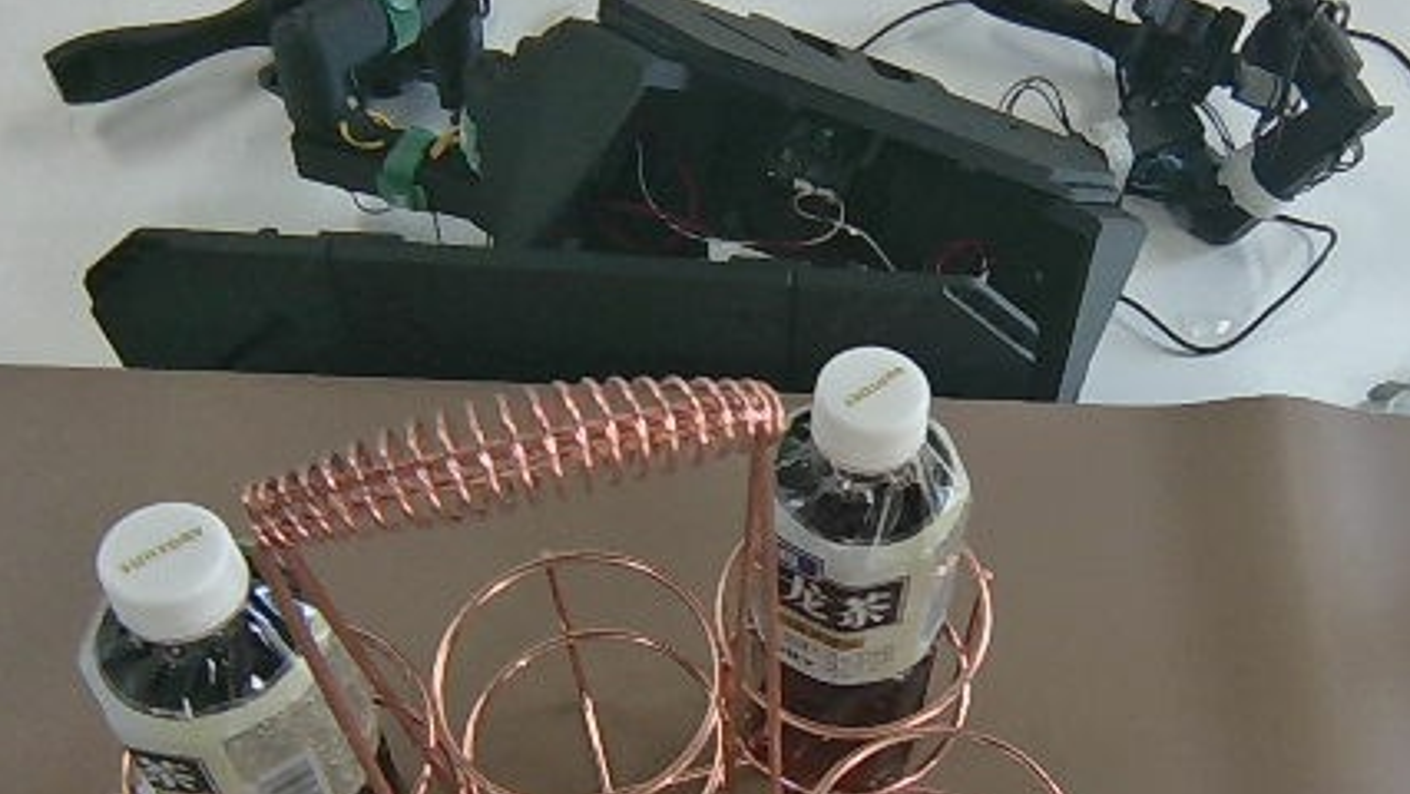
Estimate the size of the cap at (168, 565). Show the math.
Real span ≈ 3.3 cm
Edge pixels: (140, 509), (202, 633)
Span in pixels = √((202 − 140)² + (633 − 509)²) = 139 px
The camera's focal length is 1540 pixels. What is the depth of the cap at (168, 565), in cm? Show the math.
Depth = focal length × real span / span in pixels = 1540 × 3.3 / 139 = 36.6 cm
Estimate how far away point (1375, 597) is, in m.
0.641
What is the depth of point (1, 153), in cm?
80.4
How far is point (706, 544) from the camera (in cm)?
62.5
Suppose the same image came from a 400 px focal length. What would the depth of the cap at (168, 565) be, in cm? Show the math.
Depth = focal length × real span / span in pixels = 400 × 3.3 / 139 = 9.5 cm
